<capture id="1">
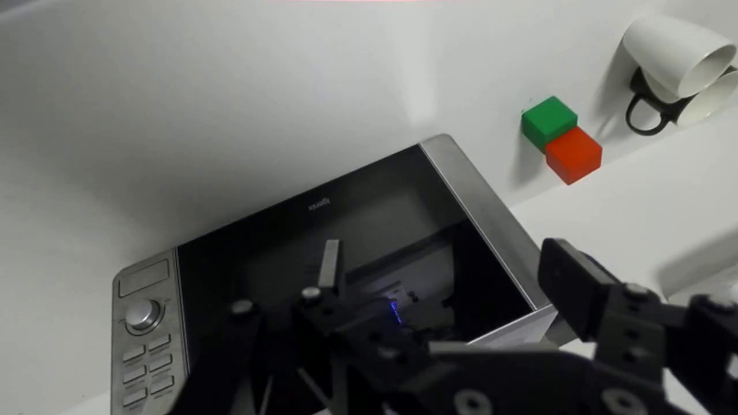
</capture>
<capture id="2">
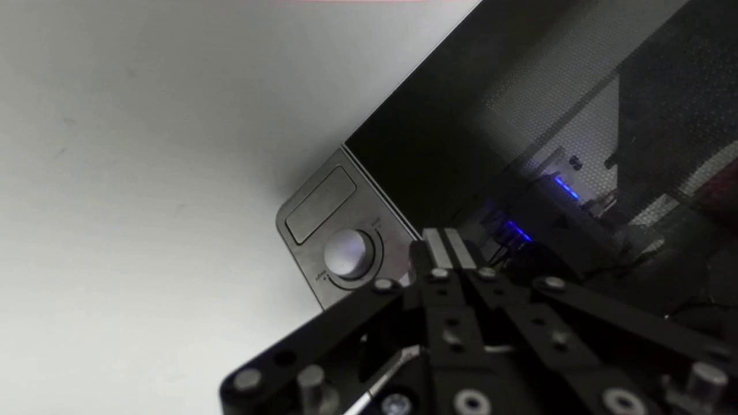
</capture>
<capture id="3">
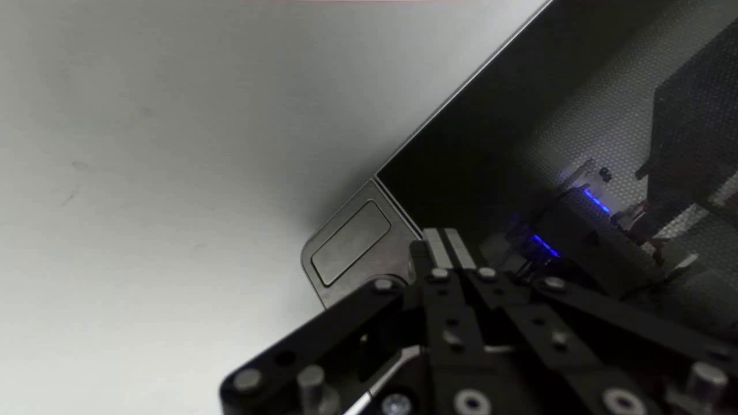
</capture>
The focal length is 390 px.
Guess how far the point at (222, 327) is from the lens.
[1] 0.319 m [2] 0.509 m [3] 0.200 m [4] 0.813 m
[1] 0.319 m
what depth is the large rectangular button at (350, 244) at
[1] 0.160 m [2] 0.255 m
[2] 0.255 m
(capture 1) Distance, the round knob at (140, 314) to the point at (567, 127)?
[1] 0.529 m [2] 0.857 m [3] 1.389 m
[1] 0.529 m
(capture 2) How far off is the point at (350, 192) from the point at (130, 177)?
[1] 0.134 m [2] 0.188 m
[1] 0.134 m
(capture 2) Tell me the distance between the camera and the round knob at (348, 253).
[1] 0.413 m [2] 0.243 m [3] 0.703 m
[2] 0.243 m
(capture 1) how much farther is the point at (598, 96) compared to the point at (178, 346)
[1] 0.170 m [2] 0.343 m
[1] 0.170 m
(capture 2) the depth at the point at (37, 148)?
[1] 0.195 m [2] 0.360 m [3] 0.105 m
[1] 0.195 m
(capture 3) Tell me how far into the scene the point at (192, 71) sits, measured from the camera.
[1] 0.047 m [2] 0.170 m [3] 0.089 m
[2] 0.170 m
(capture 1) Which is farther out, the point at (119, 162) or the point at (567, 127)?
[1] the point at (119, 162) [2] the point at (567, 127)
[2] the point at (567, 127)
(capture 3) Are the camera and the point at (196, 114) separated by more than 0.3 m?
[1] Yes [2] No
[2] No
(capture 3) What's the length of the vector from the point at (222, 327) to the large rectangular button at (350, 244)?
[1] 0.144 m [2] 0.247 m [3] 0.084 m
[1] 0.144 m
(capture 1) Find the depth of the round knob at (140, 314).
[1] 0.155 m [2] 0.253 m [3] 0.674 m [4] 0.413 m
[4] 0.413 m
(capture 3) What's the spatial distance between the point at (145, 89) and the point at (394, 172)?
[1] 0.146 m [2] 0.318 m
[1] 0.146 m
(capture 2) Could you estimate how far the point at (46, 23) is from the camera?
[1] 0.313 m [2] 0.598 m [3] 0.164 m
[3] 0.164 m
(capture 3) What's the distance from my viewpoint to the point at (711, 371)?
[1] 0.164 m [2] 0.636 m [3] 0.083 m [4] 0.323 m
[3] 0.083 m
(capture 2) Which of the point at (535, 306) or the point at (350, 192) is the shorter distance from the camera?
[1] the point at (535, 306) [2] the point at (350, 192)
[1] the point at (535, 306)
